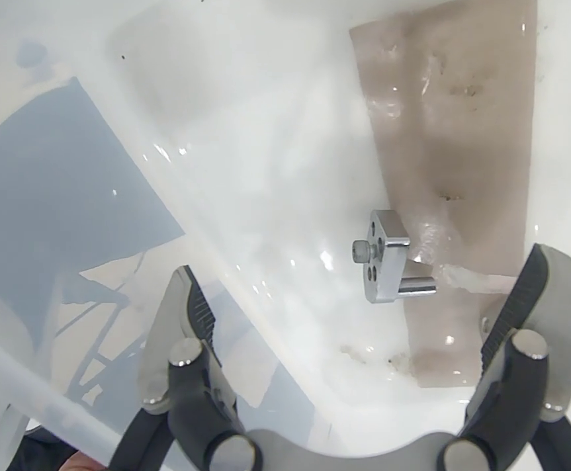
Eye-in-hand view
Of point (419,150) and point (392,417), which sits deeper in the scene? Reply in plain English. Of point (419,150) and point (392,417), the one with the larger depth is point (392,417).
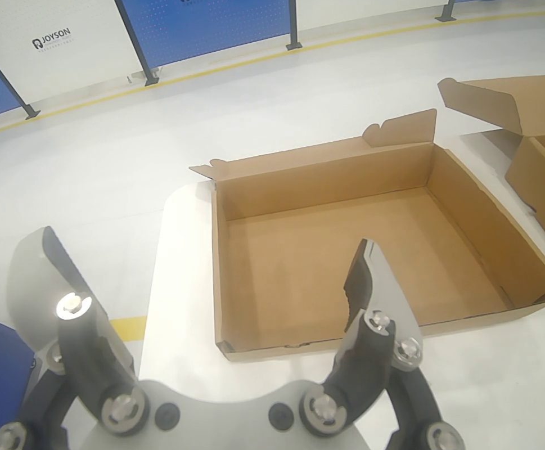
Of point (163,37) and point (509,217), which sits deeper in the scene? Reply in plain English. Of point (163,37) and point (509,217), the one with the larger depth is point (163,37).
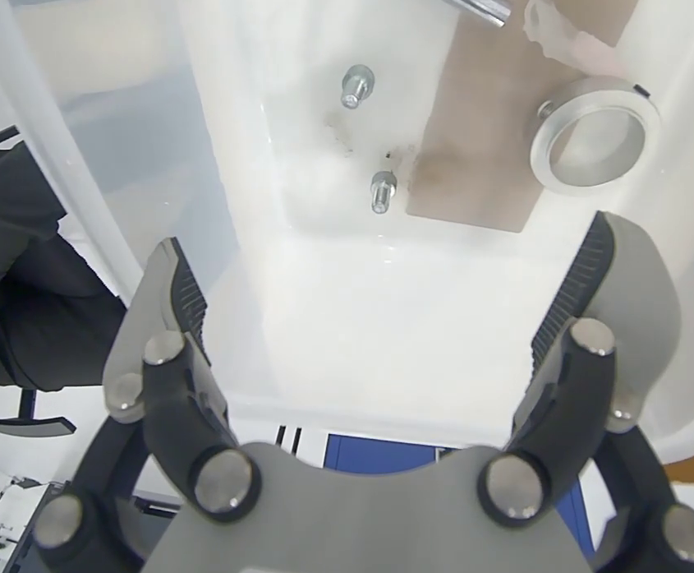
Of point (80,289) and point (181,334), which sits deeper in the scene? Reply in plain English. Of point (80,289) and point (181,334), the one with the larger depth is point (80,289).
